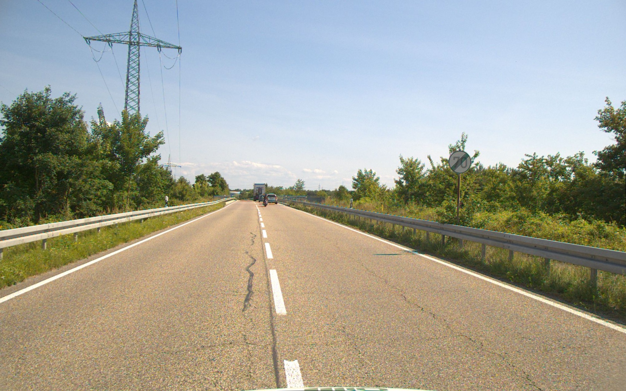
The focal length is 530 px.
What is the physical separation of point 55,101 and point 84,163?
3530 millimetres

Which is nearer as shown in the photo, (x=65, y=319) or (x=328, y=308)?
(x=65, y=319)

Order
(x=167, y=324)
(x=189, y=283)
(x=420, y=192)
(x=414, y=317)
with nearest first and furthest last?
(x=167, y=324)
(x=414, y=317)
(x=189, y=283)
(x=420, y=192)

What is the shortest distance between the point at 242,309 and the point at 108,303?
6.10 feet

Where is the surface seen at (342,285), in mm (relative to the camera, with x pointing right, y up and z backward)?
(404, -1488, -8846)

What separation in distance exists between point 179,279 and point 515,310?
5.59 m

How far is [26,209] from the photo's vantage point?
27395 mm

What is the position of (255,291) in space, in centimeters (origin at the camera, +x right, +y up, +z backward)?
(-100, -151, -843)

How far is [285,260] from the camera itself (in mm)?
12220

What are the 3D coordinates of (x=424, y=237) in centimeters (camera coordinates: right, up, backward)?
(320, -127, -1578)

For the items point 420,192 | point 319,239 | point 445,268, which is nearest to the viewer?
point 445,268

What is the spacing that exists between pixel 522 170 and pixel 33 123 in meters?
25.3

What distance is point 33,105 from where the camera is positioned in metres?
27.5

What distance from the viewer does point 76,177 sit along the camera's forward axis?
2977cm

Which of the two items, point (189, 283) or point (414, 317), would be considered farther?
point (189, 283)

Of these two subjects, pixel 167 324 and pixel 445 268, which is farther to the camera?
pixel 445 268

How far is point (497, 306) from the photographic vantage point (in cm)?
729

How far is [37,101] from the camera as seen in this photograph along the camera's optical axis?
27975 mm

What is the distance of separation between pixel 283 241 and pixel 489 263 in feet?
24.8

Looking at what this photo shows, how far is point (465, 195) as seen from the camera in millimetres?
34019

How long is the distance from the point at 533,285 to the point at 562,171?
18375mm

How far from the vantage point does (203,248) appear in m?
14.6

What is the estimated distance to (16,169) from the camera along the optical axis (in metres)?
29.8
